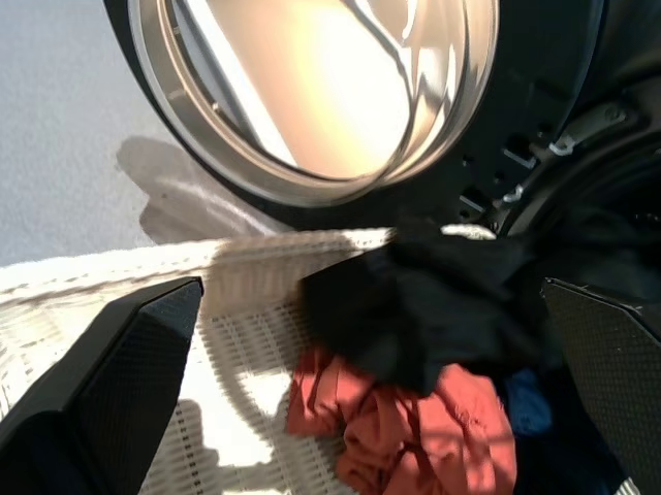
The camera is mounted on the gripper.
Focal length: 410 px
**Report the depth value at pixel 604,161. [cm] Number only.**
32.6

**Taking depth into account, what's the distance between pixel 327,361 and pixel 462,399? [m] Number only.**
0.097

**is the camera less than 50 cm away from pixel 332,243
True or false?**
true

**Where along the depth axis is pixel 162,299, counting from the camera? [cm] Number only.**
8.6

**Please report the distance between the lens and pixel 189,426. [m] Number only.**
0.250

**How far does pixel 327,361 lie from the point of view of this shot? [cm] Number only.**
30.2

